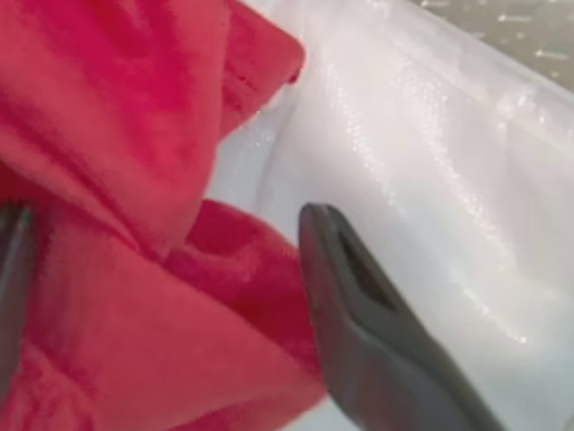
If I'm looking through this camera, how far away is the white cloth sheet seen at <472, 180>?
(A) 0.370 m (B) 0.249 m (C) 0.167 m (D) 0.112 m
(C)

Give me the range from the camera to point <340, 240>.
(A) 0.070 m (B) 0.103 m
(B)

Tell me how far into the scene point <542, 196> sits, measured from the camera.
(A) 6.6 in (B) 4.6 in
(A)

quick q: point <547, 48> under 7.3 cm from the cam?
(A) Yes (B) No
(B)

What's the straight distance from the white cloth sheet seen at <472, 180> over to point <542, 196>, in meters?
0.016 m

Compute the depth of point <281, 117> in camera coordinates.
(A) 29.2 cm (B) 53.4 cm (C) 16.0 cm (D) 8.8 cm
(C)

